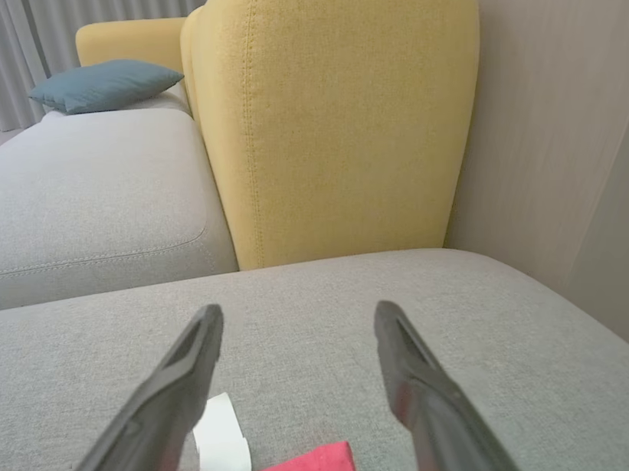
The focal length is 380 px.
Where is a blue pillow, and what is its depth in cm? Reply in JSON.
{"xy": [93, 88], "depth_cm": 133.6}
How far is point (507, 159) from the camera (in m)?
0.45
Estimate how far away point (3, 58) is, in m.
2.77
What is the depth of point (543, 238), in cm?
42.6
